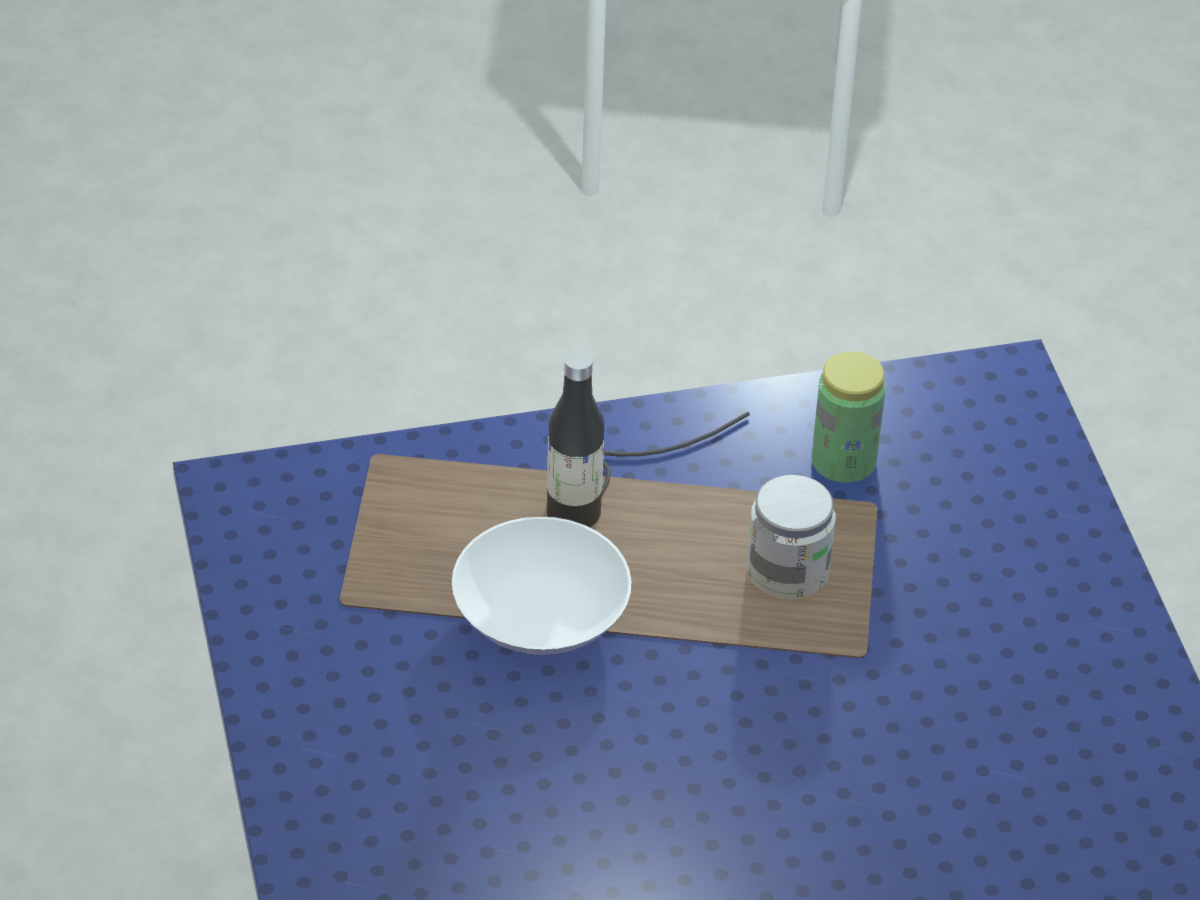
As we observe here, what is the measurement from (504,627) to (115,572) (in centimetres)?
127.6

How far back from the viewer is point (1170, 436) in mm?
4976

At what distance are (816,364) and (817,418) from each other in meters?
1.34

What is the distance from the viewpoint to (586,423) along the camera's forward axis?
3.59m

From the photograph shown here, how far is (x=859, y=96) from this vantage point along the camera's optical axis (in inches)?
216.92

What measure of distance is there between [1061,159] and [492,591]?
2079mm

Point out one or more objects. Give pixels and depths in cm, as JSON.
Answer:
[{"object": "bowl", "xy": [541, 584], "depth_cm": 363.6}]

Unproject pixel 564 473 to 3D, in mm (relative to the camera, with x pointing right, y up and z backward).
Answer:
(-38, -25, -3637)

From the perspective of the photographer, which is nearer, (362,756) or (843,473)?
(362,756)

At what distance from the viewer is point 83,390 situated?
498.1 cm

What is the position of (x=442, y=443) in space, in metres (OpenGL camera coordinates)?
(-0.176, 0.007, -3.791)

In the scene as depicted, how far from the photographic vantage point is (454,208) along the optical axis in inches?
208.21

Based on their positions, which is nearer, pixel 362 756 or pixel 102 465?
pixel 362 756

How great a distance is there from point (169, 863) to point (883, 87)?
190.7 cm

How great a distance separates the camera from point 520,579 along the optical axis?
11.935ft

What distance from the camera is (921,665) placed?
3.58 m

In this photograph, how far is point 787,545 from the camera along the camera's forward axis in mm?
3569

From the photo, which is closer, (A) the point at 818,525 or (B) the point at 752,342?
(A) the point at 818,525
